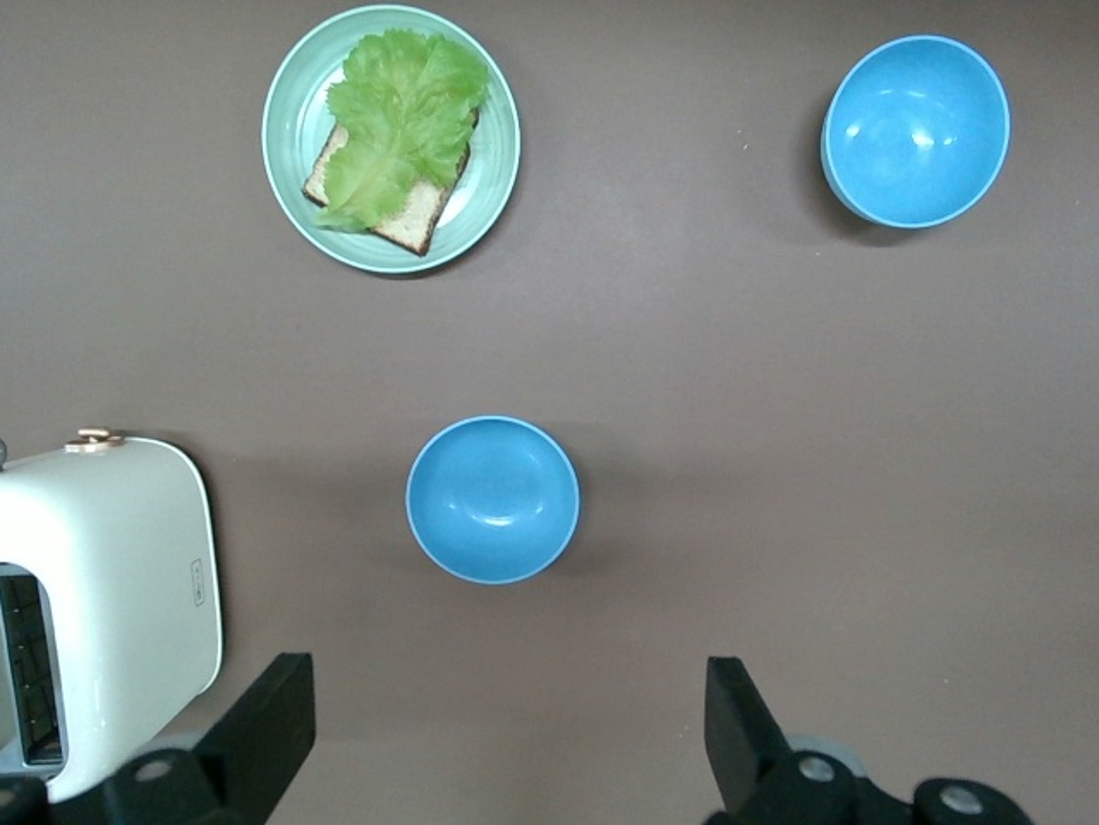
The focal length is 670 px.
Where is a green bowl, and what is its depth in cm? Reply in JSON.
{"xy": [299, 121], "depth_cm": 51.8}
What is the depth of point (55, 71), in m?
0.524
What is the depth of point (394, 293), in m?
0.546
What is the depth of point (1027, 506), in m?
0.568
